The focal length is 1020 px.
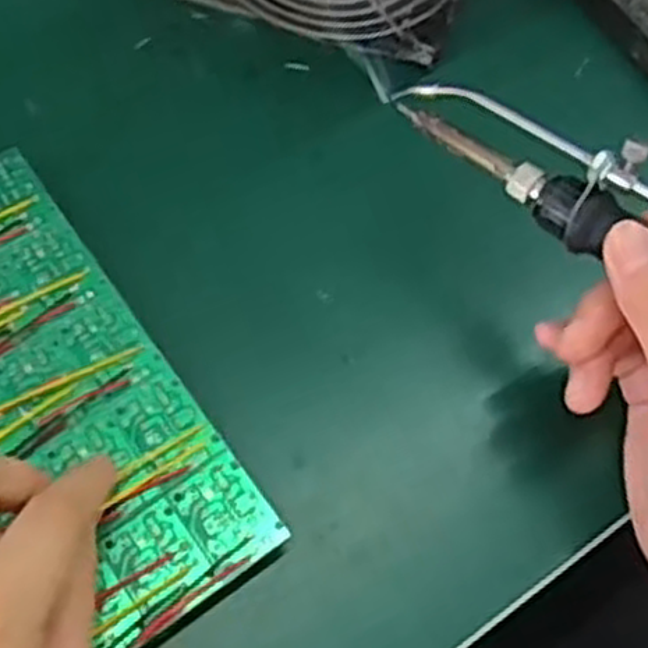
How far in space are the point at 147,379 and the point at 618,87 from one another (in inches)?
9.34

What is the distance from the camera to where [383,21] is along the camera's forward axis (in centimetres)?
40.3

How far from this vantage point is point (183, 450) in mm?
335

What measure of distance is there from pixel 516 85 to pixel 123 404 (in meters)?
0.21

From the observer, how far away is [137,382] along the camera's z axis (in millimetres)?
342

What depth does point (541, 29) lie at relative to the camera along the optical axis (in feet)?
1.45

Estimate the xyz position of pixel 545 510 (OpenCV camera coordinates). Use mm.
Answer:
(76, 64, 360)

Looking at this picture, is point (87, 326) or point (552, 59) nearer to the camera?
point (87, 326)

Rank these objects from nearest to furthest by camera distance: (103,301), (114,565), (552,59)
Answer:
1. (114,565)
2. (103,301)
3. (552,59)

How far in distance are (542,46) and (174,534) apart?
0.852 feet

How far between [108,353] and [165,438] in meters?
0.04

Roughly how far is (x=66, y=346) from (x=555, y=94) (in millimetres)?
230

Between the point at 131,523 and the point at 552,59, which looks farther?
the point at 552,59

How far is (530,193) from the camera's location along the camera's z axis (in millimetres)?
333

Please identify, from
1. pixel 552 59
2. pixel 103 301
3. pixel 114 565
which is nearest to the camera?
pixel 114 565

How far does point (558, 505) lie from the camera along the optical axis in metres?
0.36

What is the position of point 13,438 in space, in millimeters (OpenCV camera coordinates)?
(-101, 37, 331)

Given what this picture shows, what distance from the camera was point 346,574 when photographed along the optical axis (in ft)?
1.12

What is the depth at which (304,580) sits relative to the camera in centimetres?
33.9

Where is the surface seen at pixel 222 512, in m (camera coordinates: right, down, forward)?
(-0.033, 0.060, 0.329)

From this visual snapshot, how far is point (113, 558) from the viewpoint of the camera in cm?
31.9

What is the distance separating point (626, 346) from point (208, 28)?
218 millimetres
